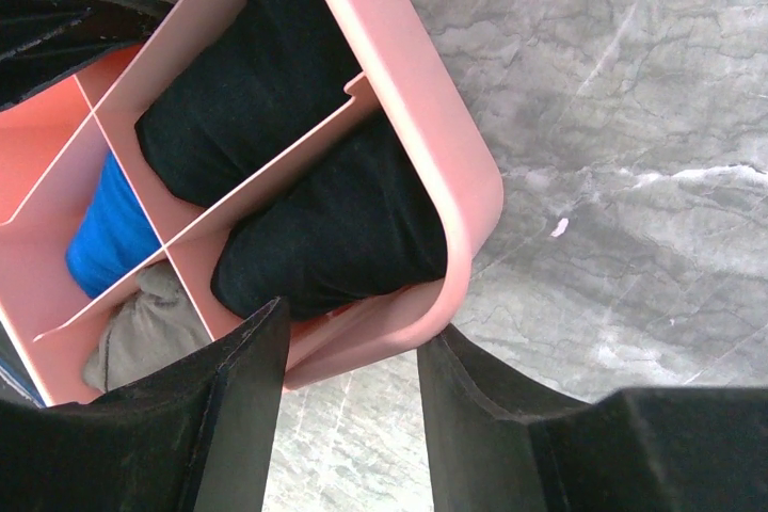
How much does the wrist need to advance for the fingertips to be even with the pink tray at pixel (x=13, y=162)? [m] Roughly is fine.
approx. 0.12 metres
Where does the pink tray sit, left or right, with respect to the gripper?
left
